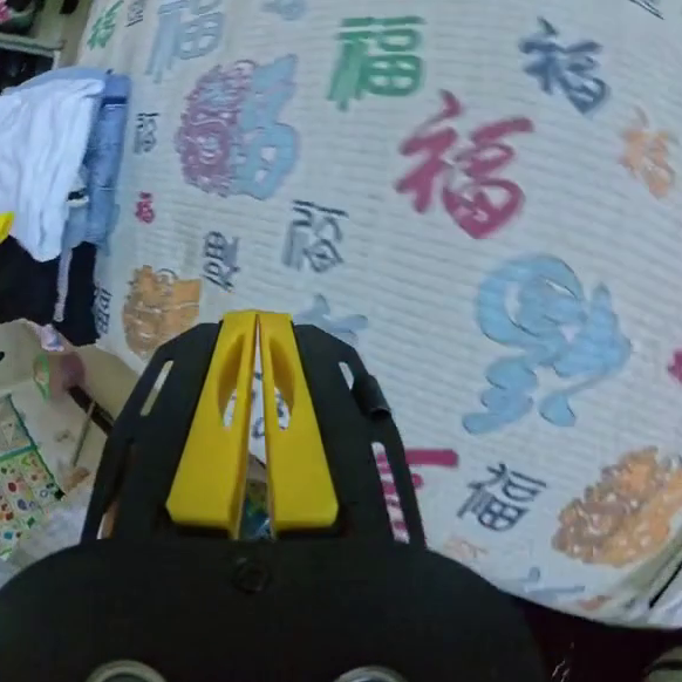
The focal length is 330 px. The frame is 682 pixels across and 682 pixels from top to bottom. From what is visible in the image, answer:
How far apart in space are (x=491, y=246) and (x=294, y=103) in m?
0.214

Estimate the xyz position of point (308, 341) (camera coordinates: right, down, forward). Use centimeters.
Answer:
(-1.0, 0.0, 10.4)

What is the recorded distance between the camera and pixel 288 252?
305 millimetres

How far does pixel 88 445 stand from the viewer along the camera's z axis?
1.218 m

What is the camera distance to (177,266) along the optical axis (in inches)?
14.62

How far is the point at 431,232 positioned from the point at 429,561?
0.796 ft

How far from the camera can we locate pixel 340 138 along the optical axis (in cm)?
25.7

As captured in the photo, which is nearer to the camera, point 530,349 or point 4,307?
point 530,349

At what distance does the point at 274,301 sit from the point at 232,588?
29.9cm

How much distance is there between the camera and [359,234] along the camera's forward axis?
277 millimetres

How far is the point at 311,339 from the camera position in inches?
4.10

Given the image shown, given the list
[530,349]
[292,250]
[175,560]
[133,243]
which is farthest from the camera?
[133,243]

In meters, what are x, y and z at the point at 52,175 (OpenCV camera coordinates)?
(-0.330, -0.199, 0.254)

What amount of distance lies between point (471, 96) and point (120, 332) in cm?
54.7

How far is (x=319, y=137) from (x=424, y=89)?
102 millimetres

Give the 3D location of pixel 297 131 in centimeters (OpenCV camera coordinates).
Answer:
(-3.2, -19.3, 26.8)

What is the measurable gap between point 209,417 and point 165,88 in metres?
0.444

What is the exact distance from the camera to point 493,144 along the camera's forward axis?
8.54 inches

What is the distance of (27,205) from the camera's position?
25.8 centimetres

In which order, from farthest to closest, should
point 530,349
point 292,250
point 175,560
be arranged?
point 292,250
point 530,349
point 175,560

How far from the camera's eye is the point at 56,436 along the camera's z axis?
1.170 meters

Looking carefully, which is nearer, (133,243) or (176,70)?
(176,70)

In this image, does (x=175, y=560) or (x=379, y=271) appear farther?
(x=379, y=271)
